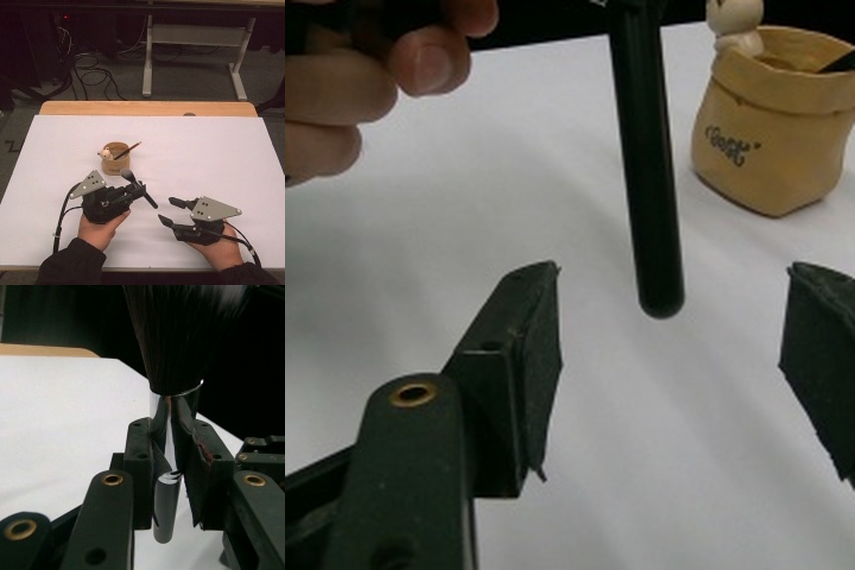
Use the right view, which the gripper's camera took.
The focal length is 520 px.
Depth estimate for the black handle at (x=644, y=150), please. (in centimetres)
Approximately 11.3 centimetres

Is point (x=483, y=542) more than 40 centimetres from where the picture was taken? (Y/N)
N

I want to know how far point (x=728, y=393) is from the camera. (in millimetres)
Approximately 183 millimetres

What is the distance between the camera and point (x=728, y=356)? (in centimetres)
Approximately 19.6 centimetres

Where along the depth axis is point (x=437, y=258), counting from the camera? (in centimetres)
Approximately 24.8 centimetres

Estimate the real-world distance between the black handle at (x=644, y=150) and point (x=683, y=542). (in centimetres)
Approximately 10.8 centimetres

